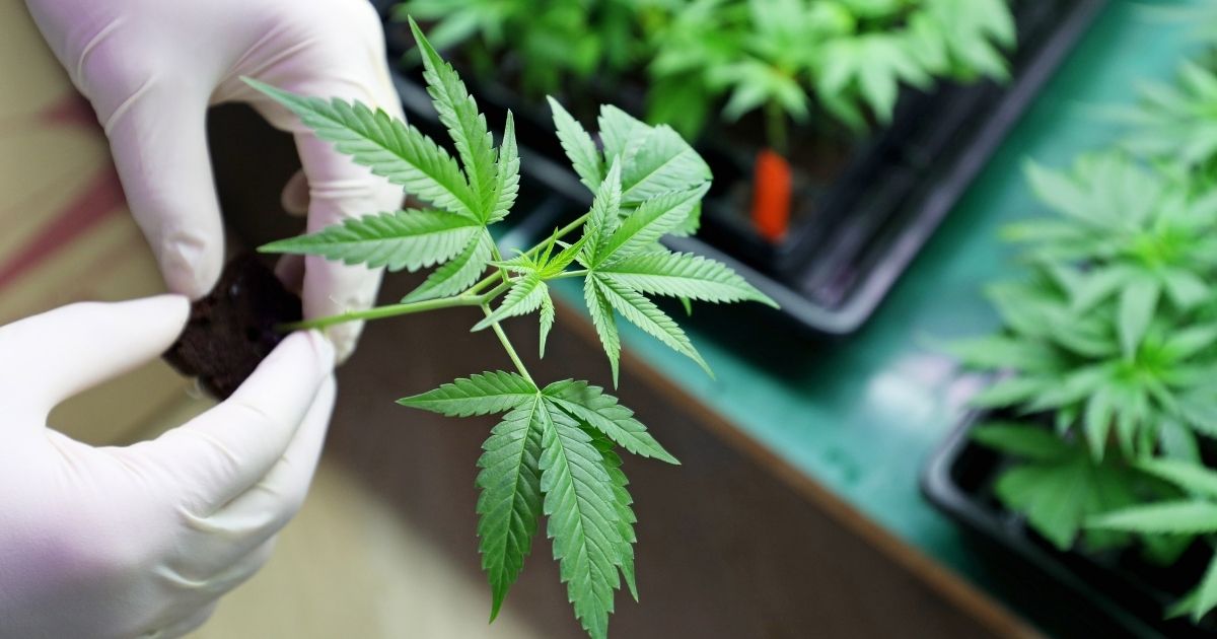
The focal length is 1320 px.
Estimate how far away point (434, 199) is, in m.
0.368
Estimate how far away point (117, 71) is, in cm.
44.4
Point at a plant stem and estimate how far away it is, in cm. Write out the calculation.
Position in the image: (445, 300)
Edge pixels: (275, 328), (584, 272)
Apparent span = sqrt((584 - 275)^2 + (328 - 272)^2) = 314 px
Actual span ≈ 9.3 cm
Depth = focal length * actual span / apparent span = 1320 * 9.3 / 314 = 39.1 cm
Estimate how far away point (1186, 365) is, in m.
0.508
